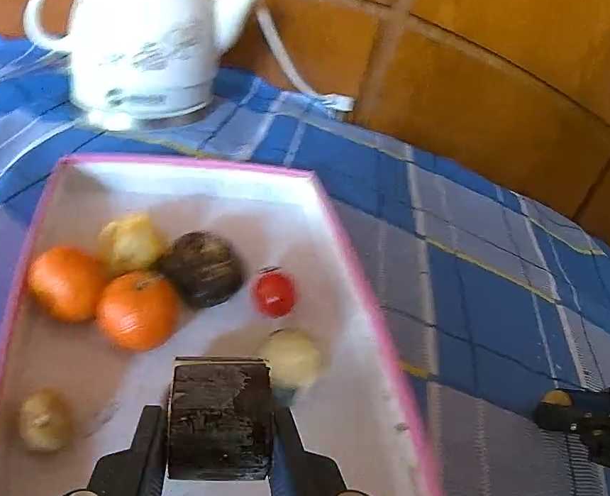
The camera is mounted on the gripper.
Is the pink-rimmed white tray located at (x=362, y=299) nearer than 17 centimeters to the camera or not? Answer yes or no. no
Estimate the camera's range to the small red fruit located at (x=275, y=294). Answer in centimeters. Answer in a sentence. Along the camera's viewing axis, the small red fruit located at (x=275, y=294) is 24.0 centimeters out.
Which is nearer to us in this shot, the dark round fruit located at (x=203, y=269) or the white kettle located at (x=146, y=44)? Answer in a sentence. In this photo, of the dark round fruit located at (x=203, y=269) and the white kettle located at (x=146, y=44), the one closer to the camera is the dark round fruit.
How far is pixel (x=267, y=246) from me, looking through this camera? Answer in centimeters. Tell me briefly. The z-distance from the camera to pixel (x=267, y=246) is 30.1 centimeters.
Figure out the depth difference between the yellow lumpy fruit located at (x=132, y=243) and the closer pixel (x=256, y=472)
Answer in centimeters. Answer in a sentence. The offset in depth of the yellow lumpy fruit located at (x=132, y=243) relative to pixel (x=256, y=472) is 12.0 centimeters.
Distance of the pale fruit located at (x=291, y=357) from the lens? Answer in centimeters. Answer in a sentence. The pale fruit located at (x=291, y=357) appears at a camera distance of 20.2 centimeters.
